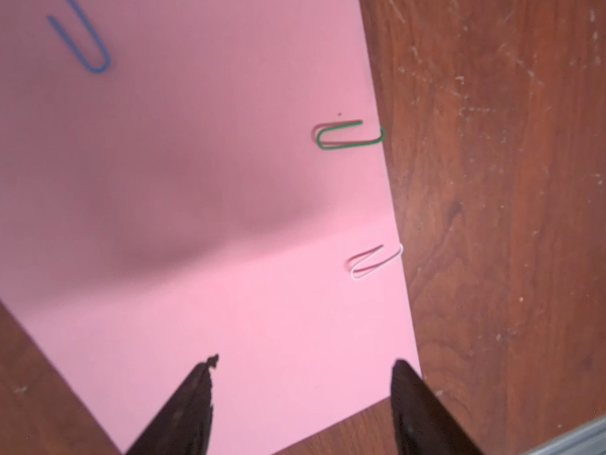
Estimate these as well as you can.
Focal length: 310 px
**Question:** By how much should the gripper move forward to bring its tips level with the white clip? Use a full sentence.
**Answer:** Moving straight along its axis, the tool tip reaches the level of the white clip after 0.050 m.

**Question:** Which side would I find the green paperclip at (351, 124) on relative to my fingers, left or right? Use a full sentence.
**Answer:** Compared with the jaws, the green paperclip at (351, 124) is off to the right.

**Question:** Estimate how much forward motion is left before the fingertips draw even with the pink sheet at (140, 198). Use a full sentence.
**Answer:** The gripper's remaining advance to be level with the pink sheet is 0.038 m.

**Question:** Which vertical way does the arm shift, in its camera's picture, to aim straight at the pink sheet? Use a full sentence.
**Answer:** To face the pink sheet head-on, the arm should shift in its camera frame up.

